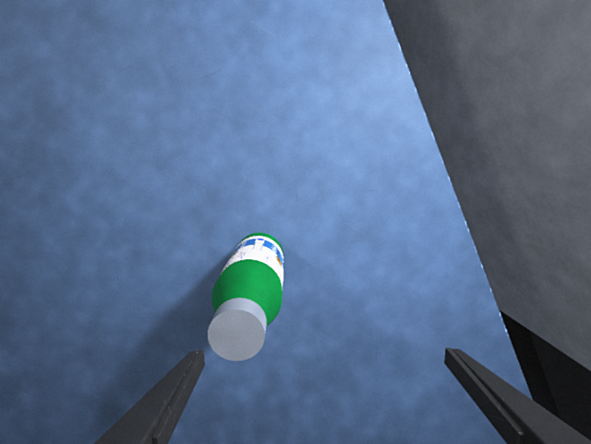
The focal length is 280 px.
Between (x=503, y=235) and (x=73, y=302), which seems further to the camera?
(x=503, y=235)

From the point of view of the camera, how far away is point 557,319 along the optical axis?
2.366 feet

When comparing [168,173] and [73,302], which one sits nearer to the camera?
[168,173]

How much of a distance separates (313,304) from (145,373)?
19.5cm

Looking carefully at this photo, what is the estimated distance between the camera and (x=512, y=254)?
77.1 cm

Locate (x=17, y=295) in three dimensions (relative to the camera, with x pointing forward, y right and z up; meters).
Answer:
(0.284, -0.278, -0.073)

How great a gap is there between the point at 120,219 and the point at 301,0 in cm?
25.6

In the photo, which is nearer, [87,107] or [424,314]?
[87,107]

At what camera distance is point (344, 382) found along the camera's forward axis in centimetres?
31.6

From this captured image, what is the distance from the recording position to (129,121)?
0.842ft

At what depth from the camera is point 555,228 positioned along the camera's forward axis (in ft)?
1.946

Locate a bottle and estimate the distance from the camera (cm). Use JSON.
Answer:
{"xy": [247, 297], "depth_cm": 16.4}

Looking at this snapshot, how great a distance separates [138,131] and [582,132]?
0.633m

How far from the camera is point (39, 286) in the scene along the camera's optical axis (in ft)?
0.928

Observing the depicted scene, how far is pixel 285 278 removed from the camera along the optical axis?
290mm

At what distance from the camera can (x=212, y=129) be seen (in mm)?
260

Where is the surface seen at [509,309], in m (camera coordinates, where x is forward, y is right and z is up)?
(0.923, 0.694, -0.283)

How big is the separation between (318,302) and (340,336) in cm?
4.6
